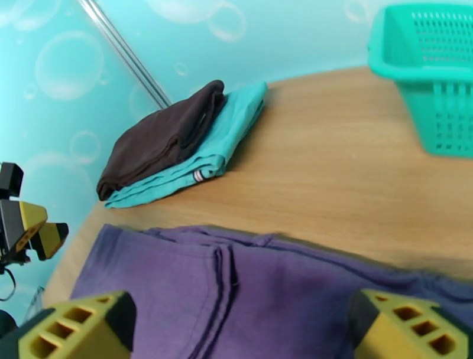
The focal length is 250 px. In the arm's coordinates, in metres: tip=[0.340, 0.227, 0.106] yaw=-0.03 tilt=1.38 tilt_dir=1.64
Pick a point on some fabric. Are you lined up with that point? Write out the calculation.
Fabric: at (168, 136)
Where the gripper would land, going straight down: (302, 343)
Error right in the image: about -0.146 m
Error up in the image: about 0.303 m
Image right, in the arm's axes = (cos(yaw), sin(yaw)) = (cos(-0.03), sin(-0.03)) = (1.000, -0.030)
Image up, in the arm's axes = (-sin(yaw), cos(yaw)) = (0.030, 1.000)
Move = error right * image right + error up * image up = -0.146 * (1.000, -0.030) + 0.303 * (0.030, 1.000) = (-0.137, 0.307) m
Goal = tip + move = (0.340, 0.227) + (-0.137, 0.307) = (0.203, 0.534) m
Length of the move = sqrt((-0.137)^2 + 0.307^2) = 0.336 m
Lined up (within 0.02 m)? 0.336 >= 0.02, so no
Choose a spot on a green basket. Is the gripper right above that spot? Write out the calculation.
Green basket: at (421, 42)
Where the gripper would land, going straight down: (302, 343)
Error right in the image: about 0.278 m
Error up in the image: about 0.274 m
Image right, in the arm's axes = (cos(yaw), sin(yaw)) = (cos(-0.03), sin(-0.03)) = (1.000, -0.030)
Image up, in the arm's axes = (-sin(yaw), cos(yaw)) = (0.030, 1.000)
Move = error right * image right + error up * image up = 0.278 * (1.000, -0.030) + 0.274 * (0.030, 1.000) = (0.286, 0.266) m
Goal = tip + move = (0.340, 0.227) + (0.286, 0.266) = (0.626, 0.493) m
Length of the move = sqrt(0.286^2 + 0.266^2) = 0.391 m
Lined up (within 0.02 m)? 0.391 >= 0.02, so no
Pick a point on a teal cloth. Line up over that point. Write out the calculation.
Teal cloth: at (239, 115)
Where the gripper would land, going straight down: (302, 343)
Error right in the image: about -0.030 m
Error up in the image: about 0.301 m
Image right, in the arm's axes = (cos(yaw), sin(yaw)) = (cos(-0.03), sin(-0.03)) = (1.000, -0.030)
Image up, in the arm's axes = (-sin(yaw), cos(yaw)) = (0.030, 1.000)
Move = error right * image right + error up * image up = -0.030 * (1.000, -0.030) + 0.301 * (0.030, 1.000) = (-0.021, 0.302) m
Goal = tip + move = (0.340, 0.227) + (-0.021, 0.302) = (0.319, 0.529) m
Length of the move = sqrt((-0.021)^2 + 0.302^2) = 0.303 m
Lined up to begin with (within 0.02 m)? 0.303 >= 0.02, so no
